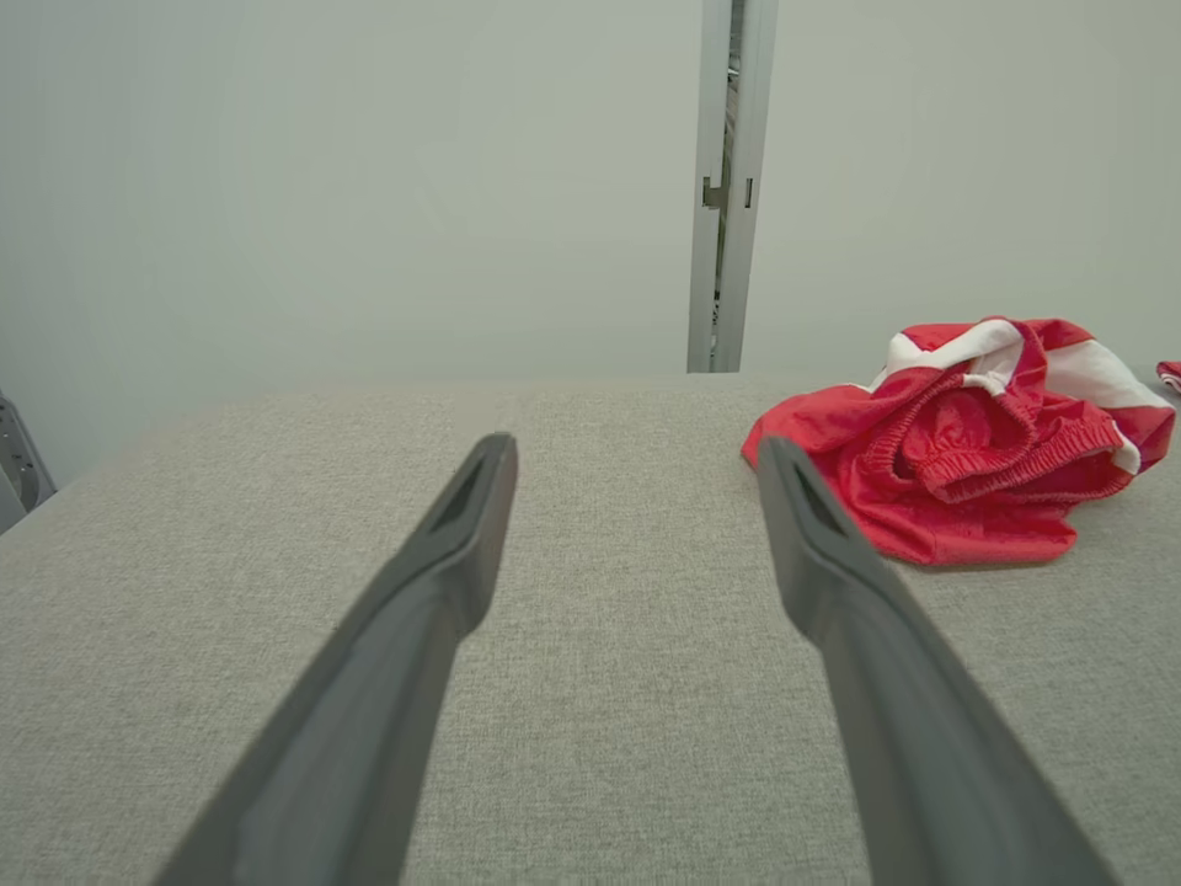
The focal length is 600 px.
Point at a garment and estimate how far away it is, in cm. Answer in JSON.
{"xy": [1003, 426], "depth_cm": 30.1}
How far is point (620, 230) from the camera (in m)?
0.761
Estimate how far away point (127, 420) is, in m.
0.854
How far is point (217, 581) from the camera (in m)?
0.298
